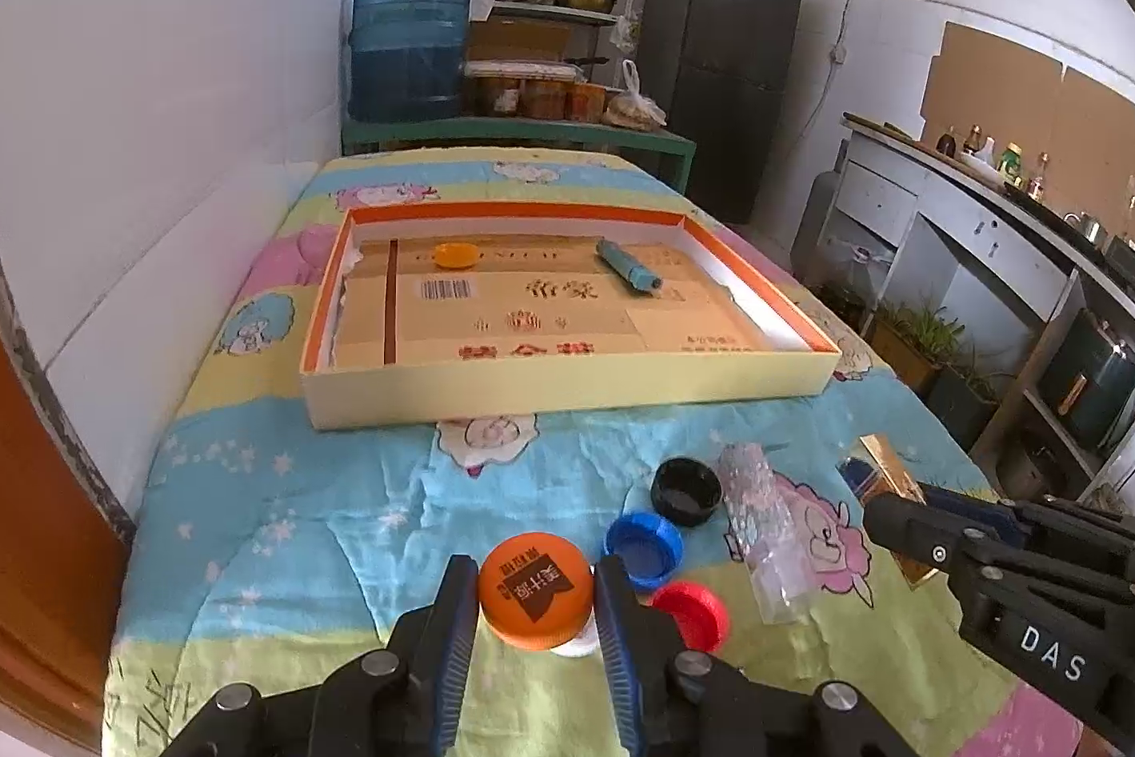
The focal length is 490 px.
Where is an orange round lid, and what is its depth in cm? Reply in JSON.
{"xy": [537, 582], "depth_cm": 11.8}
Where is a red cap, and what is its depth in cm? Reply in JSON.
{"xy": [701, 618], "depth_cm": 16.2}
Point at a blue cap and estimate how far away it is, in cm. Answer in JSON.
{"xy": [644, 538], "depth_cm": 18.7}
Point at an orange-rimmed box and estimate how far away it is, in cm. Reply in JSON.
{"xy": [359, 325], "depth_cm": 26.6}
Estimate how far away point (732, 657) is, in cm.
15.5
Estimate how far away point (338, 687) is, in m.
0.07
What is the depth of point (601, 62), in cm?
155.2
